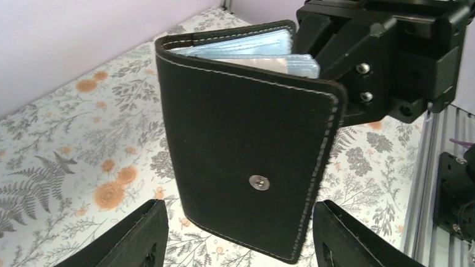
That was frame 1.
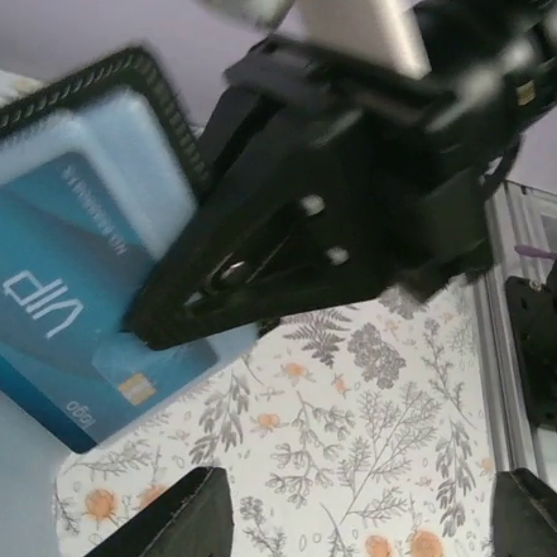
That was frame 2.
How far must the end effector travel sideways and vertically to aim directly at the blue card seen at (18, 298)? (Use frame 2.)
left by 89 mm, up by 13 mm
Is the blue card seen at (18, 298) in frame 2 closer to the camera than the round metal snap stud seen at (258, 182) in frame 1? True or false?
false
